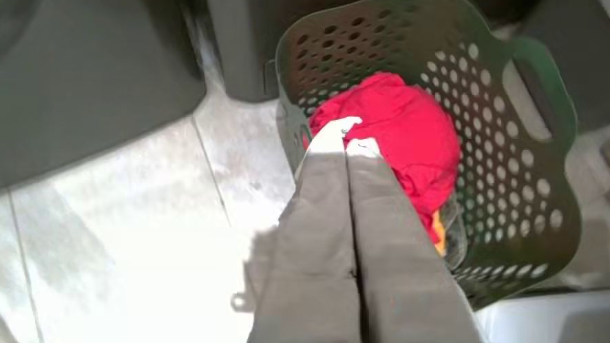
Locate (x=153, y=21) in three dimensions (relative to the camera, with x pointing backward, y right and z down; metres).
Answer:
(-0.551, -0.186, -0.184)

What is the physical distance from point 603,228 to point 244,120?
2.233 ft

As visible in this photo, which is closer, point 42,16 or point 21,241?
point 42,16

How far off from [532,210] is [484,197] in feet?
0.293

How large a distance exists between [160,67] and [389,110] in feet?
1.106

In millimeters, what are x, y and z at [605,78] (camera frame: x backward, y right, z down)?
(-692, 465, -145)

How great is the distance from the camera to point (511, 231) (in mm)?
612

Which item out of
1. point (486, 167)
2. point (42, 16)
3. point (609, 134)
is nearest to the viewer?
point (42, 16)

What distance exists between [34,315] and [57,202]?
18.2cm

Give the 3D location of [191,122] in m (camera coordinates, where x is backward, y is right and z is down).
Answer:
(-0.810, -0.206, -0.088)

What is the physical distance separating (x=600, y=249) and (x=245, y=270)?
62.9 cm

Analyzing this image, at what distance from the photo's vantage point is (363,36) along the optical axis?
0.624 metres

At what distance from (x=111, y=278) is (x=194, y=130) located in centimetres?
28.5

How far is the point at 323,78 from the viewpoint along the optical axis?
68.1 centimetres

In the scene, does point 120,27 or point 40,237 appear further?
point 40,237

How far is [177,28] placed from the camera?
60.6 cm

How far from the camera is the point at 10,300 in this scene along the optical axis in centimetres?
70.2

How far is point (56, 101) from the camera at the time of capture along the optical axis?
0.595 meters

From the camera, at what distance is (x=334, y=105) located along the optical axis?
27.56 inches

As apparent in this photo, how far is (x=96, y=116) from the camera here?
0.666 meters

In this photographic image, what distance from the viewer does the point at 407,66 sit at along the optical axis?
0.709m

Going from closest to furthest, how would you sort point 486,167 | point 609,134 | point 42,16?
point 42,16 < point 486,167 < point 609,134

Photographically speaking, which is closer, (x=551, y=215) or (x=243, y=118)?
(x=551, y=215)
